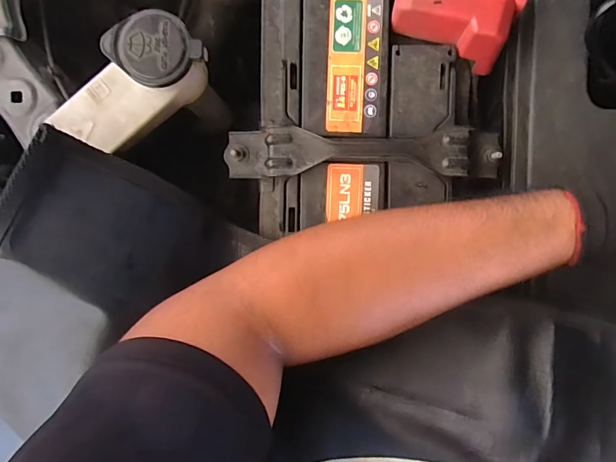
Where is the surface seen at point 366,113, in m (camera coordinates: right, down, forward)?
(0.046, -0.092, 0.314)

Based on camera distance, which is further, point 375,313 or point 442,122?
point 442,122

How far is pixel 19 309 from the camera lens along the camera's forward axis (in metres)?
0.267

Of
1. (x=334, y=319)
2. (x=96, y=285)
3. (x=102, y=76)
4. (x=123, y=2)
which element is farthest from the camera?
(x=123, y=2)

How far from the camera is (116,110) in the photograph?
30.7 centimetres

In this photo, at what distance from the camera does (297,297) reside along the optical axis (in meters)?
0.234

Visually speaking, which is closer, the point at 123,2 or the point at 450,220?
the point at 450,220

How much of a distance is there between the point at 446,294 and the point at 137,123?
253 mm

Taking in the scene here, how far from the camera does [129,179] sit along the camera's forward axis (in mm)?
283

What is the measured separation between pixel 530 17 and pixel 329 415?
34.5 cm

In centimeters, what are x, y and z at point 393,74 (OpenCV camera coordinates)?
(6.7, -12.3, 31.4)

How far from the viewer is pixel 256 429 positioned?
0.210 m

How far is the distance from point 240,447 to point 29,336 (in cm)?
17.7

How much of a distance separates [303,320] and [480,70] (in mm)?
243

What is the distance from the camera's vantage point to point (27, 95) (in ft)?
1.044

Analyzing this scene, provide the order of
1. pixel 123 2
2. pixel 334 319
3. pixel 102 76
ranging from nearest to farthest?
pixel 334 319, pixel 102 76, pixel 123 2

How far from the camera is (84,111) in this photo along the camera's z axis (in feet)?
0.998

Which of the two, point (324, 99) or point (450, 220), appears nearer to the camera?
point (450, 220)

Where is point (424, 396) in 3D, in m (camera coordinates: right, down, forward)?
(0.081, 0.115, 0.279)

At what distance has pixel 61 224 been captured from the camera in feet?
0.862

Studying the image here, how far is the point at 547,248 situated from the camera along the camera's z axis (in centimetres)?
25.0

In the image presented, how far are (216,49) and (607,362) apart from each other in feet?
1.499
